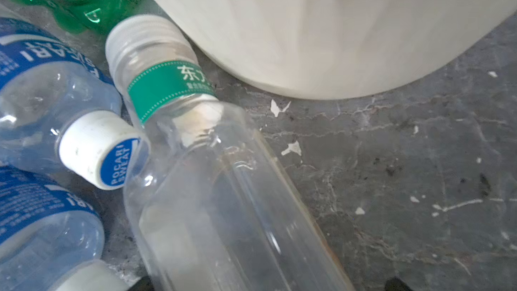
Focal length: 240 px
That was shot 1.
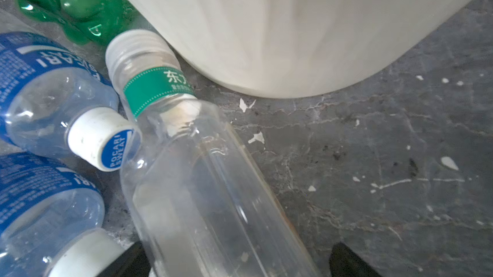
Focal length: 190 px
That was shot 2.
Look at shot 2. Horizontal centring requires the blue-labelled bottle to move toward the right.
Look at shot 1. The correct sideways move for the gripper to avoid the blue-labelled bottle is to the right.
